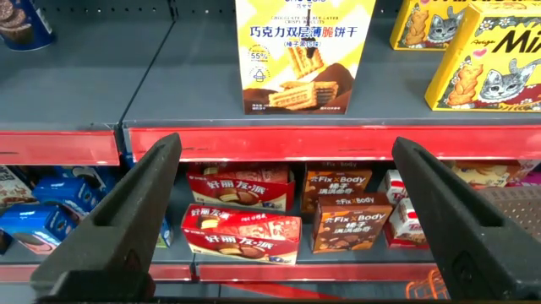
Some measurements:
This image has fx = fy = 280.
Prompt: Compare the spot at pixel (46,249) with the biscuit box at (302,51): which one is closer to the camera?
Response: Pretty sure it's the biscuit box at (302,51).

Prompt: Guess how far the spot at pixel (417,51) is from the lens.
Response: That's 0.390 m.

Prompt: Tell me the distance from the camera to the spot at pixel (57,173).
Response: Estimated at 0.580 m.

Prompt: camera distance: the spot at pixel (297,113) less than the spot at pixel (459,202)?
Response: No

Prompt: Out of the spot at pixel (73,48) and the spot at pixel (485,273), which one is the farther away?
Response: Looks like the spot at pixel (73,48).

